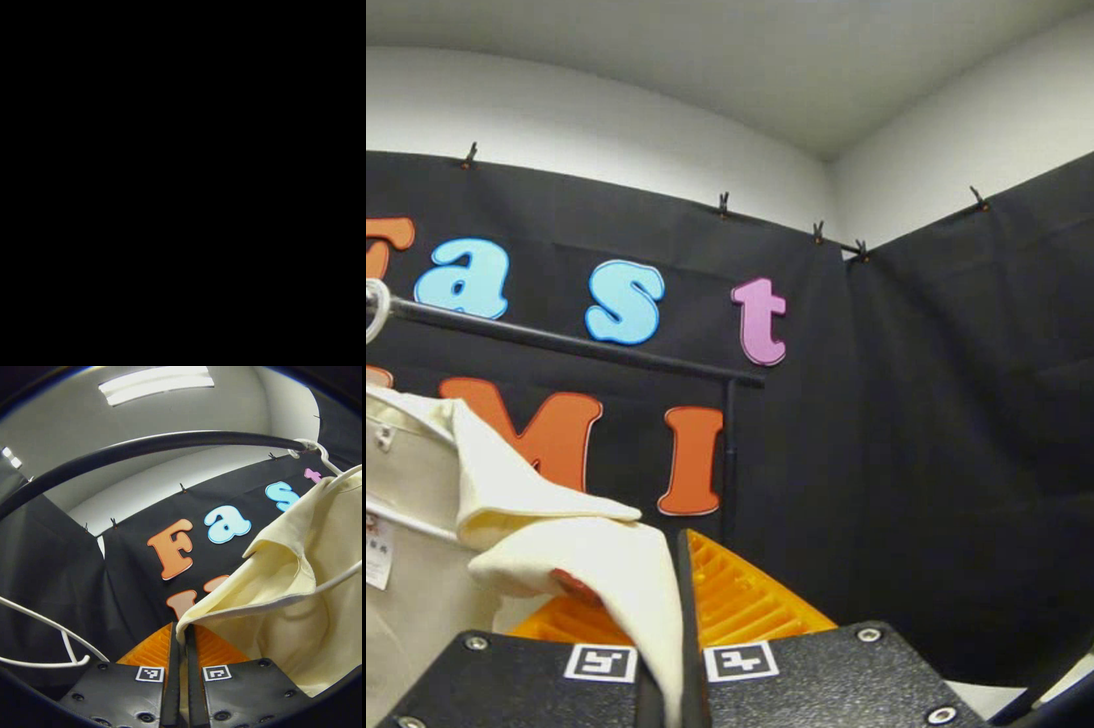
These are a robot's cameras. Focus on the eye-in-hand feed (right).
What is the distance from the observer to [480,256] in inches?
35.16

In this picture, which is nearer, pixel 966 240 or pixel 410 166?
pixel 410 166

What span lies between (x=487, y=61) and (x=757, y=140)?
5.504 feet

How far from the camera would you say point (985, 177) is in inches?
57.98

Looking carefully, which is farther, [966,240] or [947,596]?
[966,240]

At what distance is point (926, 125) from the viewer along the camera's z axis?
179.1 centimetres

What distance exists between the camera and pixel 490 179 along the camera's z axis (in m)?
0.945

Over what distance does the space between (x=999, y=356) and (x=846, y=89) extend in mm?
1909

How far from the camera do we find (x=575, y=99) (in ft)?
5.276

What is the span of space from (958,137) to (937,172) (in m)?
0.261

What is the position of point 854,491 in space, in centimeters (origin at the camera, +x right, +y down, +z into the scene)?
(40.2, 45.2, 123.2)

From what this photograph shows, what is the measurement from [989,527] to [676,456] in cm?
88.2

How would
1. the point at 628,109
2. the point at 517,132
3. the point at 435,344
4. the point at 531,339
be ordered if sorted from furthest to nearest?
the point at 628,109 > the point at 517,132 > the point at 435,344 > the point at 531,339

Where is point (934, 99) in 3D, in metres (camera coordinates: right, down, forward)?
(1.261, -1.639, 1.727)

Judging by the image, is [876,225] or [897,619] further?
[876,225]

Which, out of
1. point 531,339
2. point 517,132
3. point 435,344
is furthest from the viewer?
point 517,132

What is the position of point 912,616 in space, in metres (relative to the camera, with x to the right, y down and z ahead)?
(0.573, 0.836, 0.940)

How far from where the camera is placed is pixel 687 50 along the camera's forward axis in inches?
63.49

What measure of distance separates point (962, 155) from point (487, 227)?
2.057 meters

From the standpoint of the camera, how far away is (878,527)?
3.790 feet

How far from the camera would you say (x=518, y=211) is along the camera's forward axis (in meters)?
0.972

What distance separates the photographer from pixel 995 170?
142.0cm

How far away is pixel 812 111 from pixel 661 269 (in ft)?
5.984
